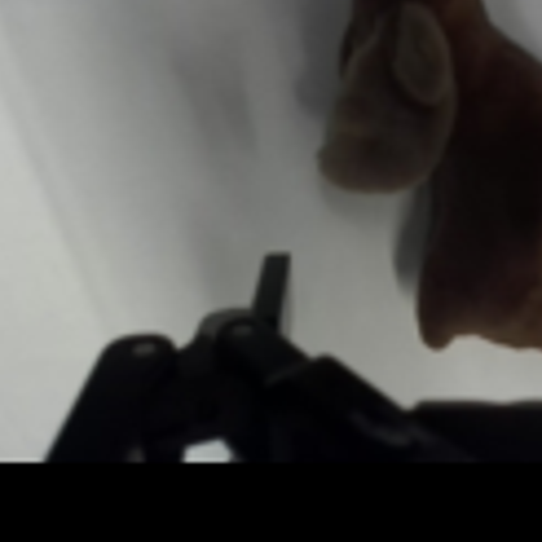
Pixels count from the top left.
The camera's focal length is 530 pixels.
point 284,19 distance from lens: 19.7 cm
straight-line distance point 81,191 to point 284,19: 11.4 cm
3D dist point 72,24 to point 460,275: 17.8 cm
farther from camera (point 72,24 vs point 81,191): Point 81,191
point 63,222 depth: 24.6 cm
